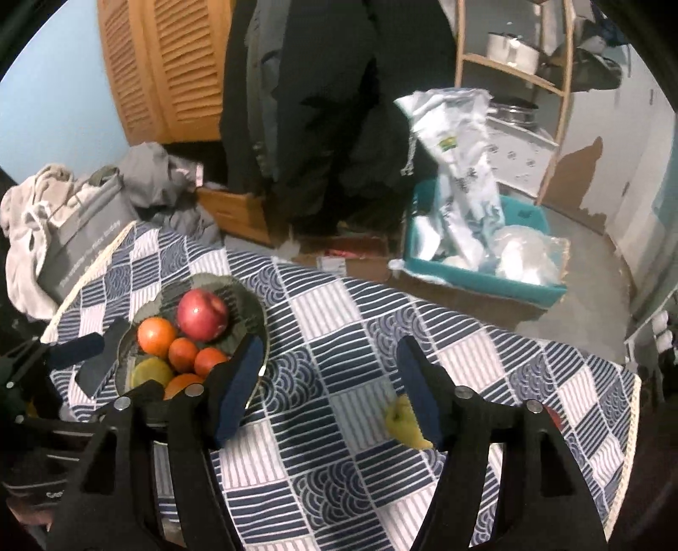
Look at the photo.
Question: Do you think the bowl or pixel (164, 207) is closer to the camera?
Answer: The bowl sits closer.

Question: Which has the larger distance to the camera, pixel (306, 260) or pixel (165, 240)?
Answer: Looks like pixel (306, 260).

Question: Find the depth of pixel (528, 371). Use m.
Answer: 0.261 meters from the camera.

